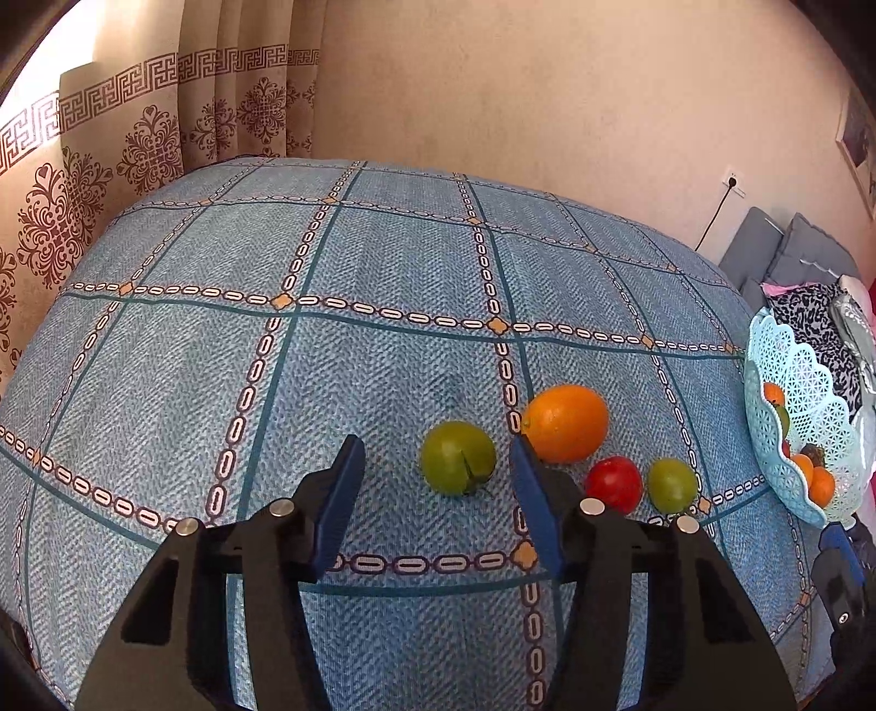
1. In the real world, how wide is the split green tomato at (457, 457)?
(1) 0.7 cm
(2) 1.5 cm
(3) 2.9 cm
3
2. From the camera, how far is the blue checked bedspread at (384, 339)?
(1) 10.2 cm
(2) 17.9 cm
2
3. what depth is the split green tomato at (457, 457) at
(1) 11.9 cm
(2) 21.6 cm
1
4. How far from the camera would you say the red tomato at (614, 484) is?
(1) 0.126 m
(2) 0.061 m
1
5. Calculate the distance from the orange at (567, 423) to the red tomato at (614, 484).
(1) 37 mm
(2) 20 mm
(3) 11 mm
1
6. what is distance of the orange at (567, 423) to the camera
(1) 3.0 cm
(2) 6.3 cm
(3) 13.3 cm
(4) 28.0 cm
3
